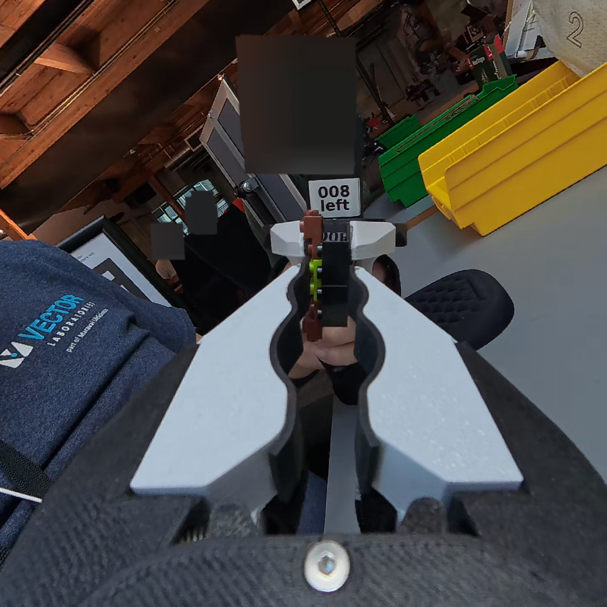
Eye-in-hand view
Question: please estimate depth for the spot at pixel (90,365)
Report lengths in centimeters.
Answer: Depth: 29.1cm.

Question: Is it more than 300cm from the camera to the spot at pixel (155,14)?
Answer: yep

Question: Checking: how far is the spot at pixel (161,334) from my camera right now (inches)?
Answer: 15.9in.

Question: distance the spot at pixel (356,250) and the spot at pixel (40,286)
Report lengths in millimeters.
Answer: Just about 292mm.

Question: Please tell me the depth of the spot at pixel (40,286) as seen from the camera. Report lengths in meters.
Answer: About 0.331m from the camera.

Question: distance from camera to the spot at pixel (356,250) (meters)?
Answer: Approximately 0.156m.

